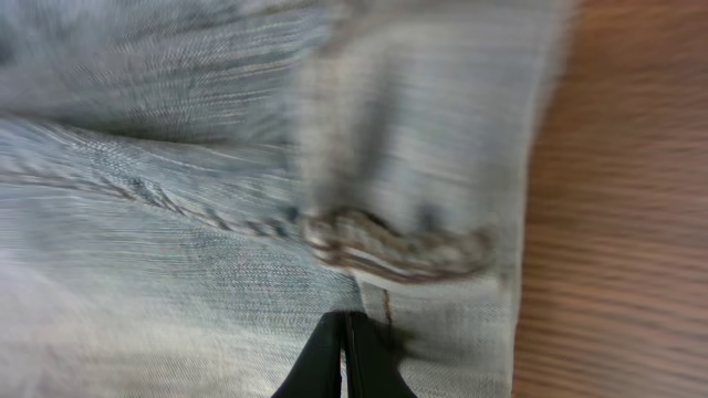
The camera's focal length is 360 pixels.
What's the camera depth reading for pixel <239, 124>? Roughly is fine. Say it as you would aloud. Nine centimetres
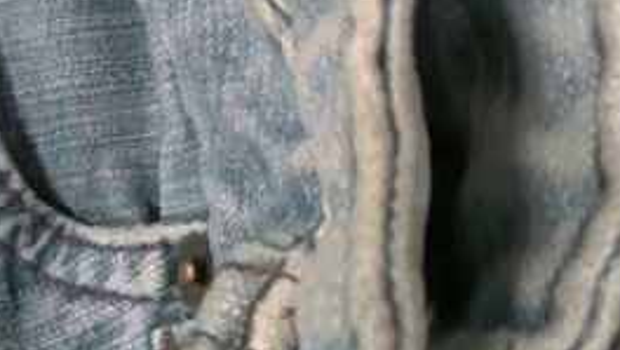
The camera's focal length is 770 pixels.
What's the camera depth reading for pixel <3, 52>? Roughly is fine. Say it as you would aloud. Fourteen centimetres
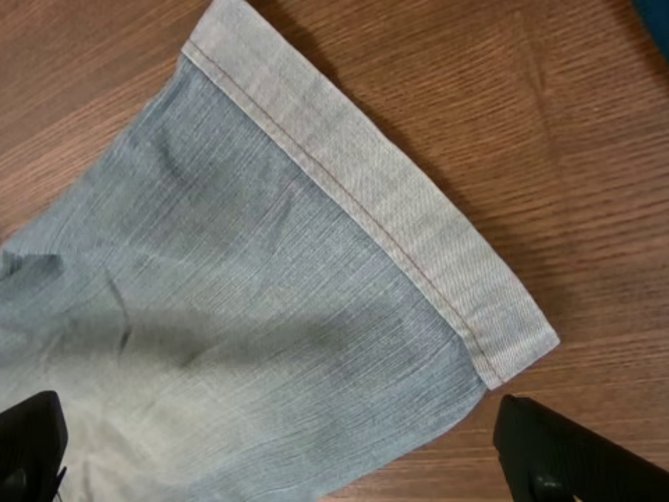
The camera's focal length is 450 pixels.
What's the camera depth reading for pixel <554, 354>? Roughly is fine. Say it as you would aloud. Nineteen centimetres
